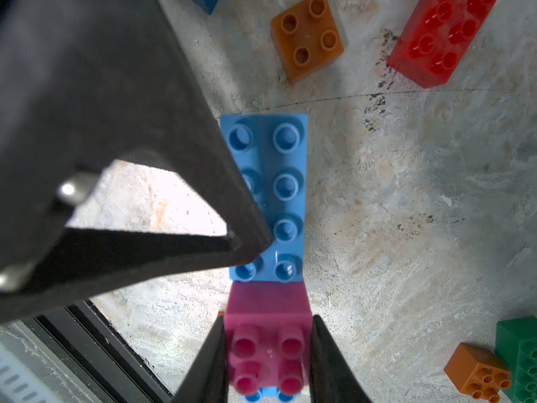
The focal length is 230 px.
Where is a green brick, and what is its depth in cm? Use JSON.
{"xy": [528, 347], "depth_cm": 18.0}
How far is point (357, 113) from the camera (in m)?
0.151
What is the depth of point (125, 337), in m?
0.197
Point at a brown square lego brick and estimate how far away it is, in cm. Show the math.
Position in the image: (307, 43)
Opposite edges: (277, 50), (336, 26)
Span in the image = sqrt((336 - 277)^2 + (50 - 26)^2) = 64 px
Physical span: about 3.3 cm
Distance = focal length * physical span / span in the image = 230 * 3.3 / 64 = 11.9 cm
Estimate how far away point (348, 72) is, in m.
0.144
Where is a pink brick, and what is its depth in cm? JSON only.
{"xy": [267, 317], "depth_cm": 7.7}
